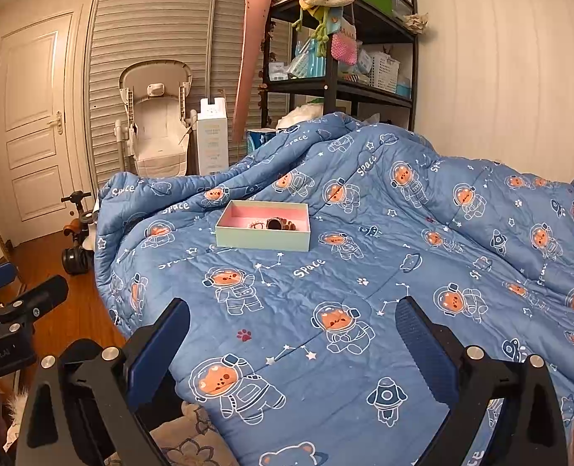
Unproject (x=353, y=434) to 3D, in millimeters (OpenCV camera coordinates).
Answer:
(68, 213, 202)

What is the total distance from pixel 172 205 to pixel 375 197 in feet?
1.786

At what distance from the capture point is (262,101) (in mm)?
1237

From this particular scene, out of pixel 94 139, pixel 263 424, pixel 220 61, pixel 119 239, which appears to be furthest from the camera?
pixel 220 61

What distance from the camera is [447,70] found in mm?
1055

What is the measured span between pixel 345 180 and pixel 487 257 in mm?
434

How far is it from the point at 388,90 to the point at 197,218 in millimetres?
1221

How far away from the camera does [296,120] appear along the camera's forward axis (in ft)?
3.389

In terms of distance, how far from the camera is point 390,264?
1.621 feet

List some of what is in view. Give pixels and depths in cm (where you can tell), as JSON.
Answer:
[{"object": "small box", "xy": [264, 229]}, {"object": "wardrobe slats", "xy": [154, 38], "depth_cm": 116.1}]

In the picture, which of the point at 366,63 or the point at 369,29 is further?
the point at 369,29

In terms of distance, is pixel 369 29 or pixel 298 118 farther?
pixel 369 29

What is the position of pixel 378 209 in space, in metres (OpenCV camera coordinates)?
(0.246, -0.062, 0.661)

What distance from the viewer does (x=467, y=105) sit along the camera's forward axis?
1049 mm

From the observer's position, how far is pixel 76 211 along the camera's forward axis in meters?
1.652

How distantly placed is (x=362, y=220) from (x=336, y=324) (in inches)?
14.14

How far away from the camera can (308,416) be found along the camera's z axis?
0.225 m

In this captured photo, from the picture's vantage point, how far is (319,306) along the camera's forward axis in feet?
1.291
